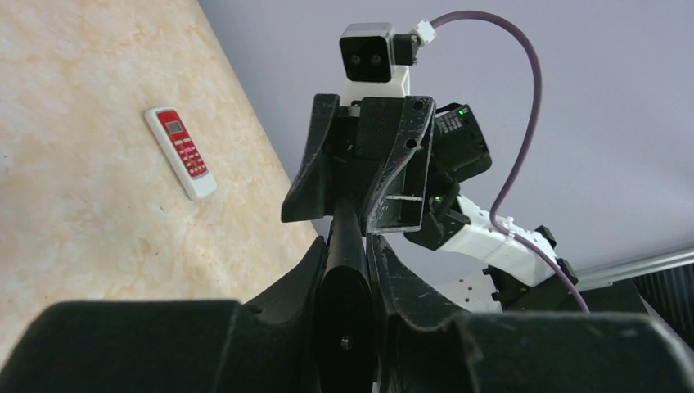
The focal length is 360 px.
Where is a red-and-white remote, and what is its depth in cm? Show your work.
Position in the image: (162, 118)
Edge pixels: (157, 108), (206, 195)
Size in pixels = sqrt((206 - 157)^2 + (195 - 108)^2) = 100 px
Actual size ≈ 13.3 cm
Distance from the camera = focal length * actual size / size in pixels = 360 * 13.3 / 100 = 47.9 cm
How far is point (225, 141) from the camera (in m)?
0.625
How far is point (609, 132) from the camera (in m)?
0.736
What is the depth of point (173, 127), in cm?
48.6
